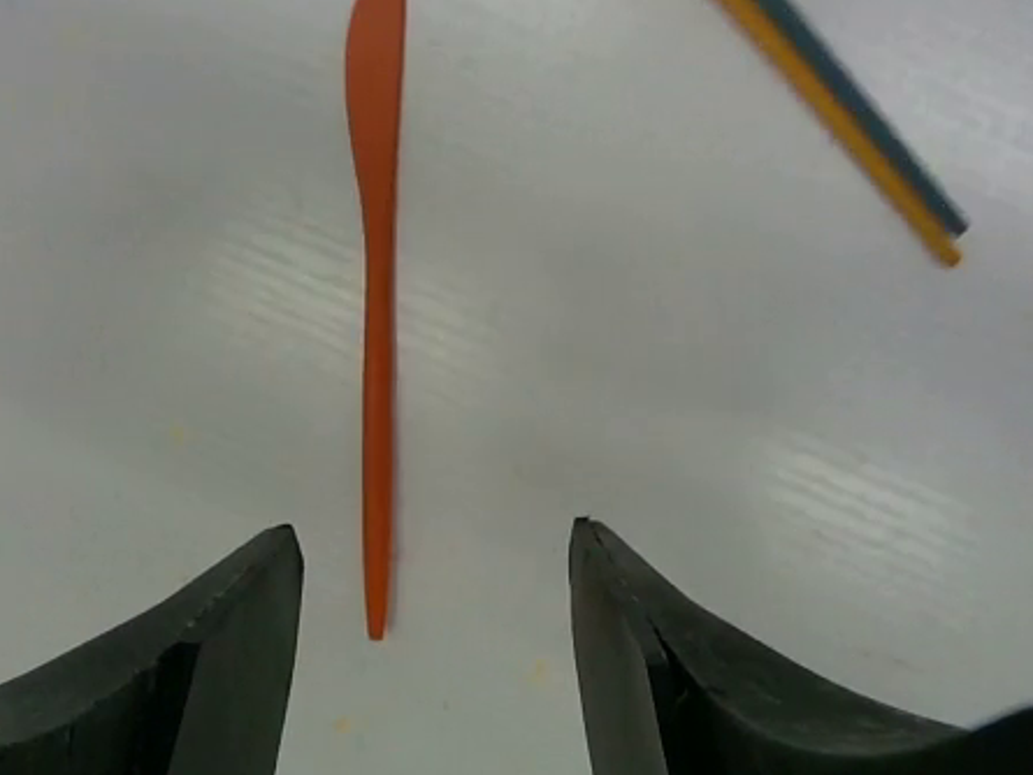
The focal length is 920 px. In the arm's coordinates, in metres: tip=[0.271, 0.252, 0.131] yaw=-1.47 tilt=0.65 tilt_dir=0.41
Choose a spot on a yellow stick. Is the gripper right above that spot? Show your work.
Yellow stick: at (783, 47)
Where the gripper would land: (531, 399)
Offset right in the picture ≈ 0.058 m
Offset up in the picture ≈ 0.086 m
Picture right, in the arm's axes = (cos(yaw), sin(yaw)) = (cos(-1.47), sin(-1.47)) = (0.101, -0.995)
Picture up, in the arm's axes = (-sin(yaw), cos(yaw)) = (0.995, 0.101)
Move = offset right × picture right + offset up × picture up = 0.058 × (0.101, -0.995) + 0.086 × (0.995, 0.101) = (0.091, -0.049) m
Target = tip + move = (0.271, 0.252) + (0.091, -0.049) = (0.362, 0.203) m
Distance to move = √(0.091² + (-0.049)²) = 0.103 m
Lined up (within 0.02 m)? 0.103 ≥ 0.02, so no
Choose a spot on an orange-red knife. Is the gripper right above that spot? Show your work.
Orange-red knife: at (377, 24)
Where the gripper would land: (531, 399)
Offset right in the picture ≈ -0.038 m
Offset up in the picture ≈ 0.094 m
Picture right, in the arm's axes = (cos(yaw), sin(yaw)) = (cos(-1.47), sin(-1.47)) = (0.101, -0.995)
Picture up, in the arm's axes = (-sin(yaw), cos(yaw)) = (0.995, 0.101)
Move = offset right × picture right + offset up × picture up = -0.038 × (0.101, -0.995) + 0.094 × (0.995, 0.101) = (0.090, 0.047) m
Target = tip + move = (0.271, 0.252) + (0.090, 0.047) = (0.361, 0.299) m
Distance to move = √(0.090² + 0.047²) = 0.102 m
Lined up (within 0.02 m)? 0.102 ≥ 0.02, so no
